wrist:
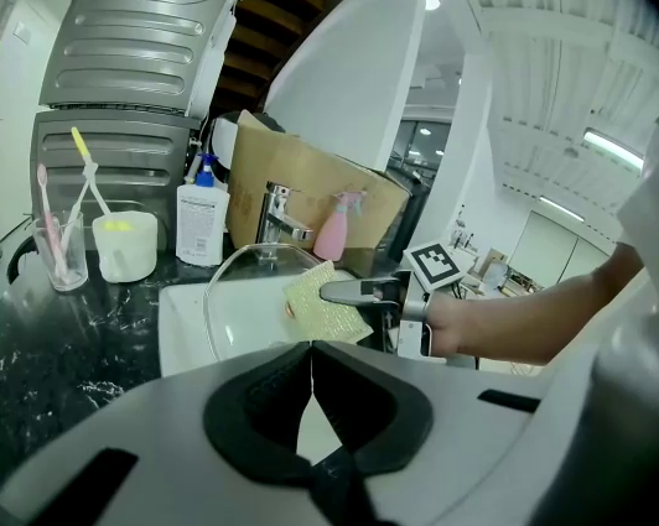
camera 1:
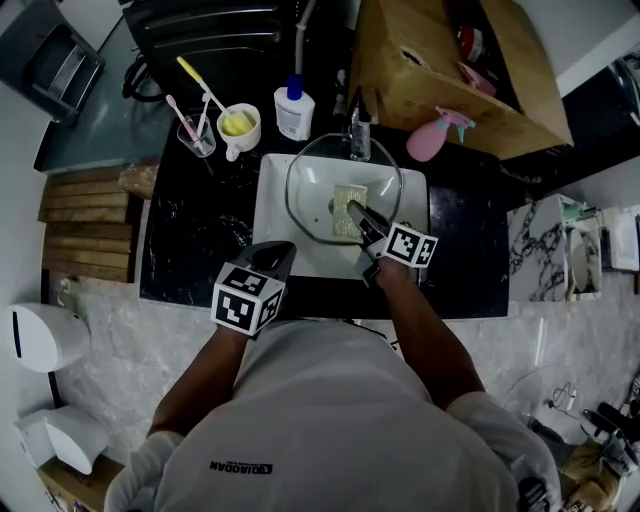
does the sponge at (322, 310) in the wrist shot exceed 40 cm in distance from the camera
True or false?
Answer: False.
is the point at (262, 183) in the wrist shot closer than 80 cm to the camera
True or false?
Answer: True.
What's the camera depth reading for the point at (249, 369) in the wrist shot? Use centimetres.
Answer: 7.0
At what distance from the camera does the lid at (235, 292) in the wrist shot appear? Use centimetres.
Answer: 31.2
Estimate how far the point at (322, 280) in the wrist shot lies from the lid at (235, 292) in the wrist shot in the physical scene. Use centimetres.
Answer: 16.4
